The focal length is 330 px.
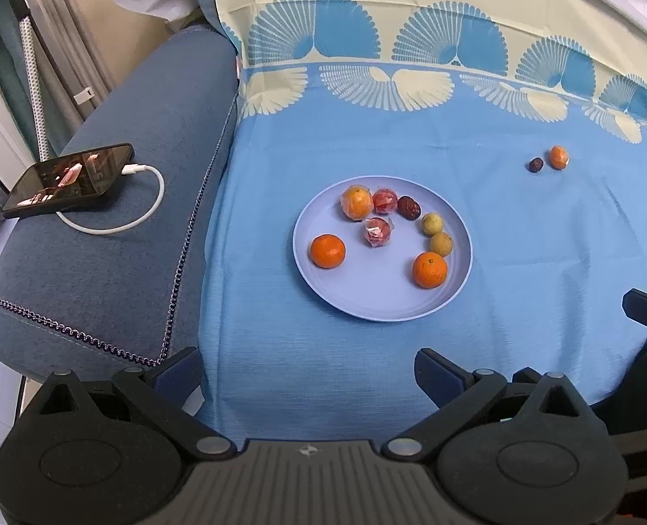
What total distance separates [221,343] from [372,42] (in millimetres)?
616

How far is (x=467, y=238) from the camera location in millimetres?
342

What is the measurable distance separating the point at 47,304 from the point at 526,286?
0.474 m

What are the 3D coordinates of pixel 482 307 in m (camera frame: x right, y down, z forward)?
(0.173, 0.048, 0.320)

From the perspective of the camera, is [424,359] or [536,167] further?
[536,167]

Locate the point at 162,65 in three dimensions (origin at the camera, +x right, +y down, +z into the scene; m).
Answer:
(-0.260, -0.327, 0.414)

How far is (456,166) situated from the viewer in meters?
0.445

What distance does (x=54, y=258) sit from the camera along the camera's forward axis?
0.657 ft

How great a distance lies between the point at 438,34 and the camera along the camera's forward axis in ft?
1.726

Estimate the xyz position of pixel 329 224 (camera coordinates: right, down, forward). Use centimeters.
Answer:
(0.7, -4.5, 38.8)

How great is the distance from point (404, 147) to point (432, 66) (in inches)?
11.35

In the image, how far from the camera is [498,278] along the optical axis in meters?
0.338

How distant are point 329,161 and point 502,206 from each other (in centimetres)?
25.8

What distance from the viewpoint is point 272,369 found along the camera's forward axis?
0.299m

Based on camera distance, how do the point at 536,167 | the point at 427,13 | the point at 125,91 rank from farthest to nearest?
1. the point at 427,13
2. the point at 536,167
3. the point at 125,91

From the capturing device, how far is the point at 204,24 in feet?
1.729

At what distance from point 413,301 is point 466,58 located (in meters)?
0.582

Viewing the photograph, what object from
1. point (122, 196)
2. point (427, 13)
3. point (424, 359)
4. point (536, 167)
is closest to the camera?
point (424, 359)

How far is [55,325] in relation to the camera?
17.9 centimetres

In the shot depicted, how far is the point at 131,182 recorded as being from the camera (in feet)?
0.859

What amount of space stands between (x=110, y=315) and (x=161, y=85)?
346 millimetres

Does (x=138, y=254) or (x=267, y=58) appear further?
(x=267, y=58)

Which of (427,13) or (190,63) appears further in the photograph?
(427,13)
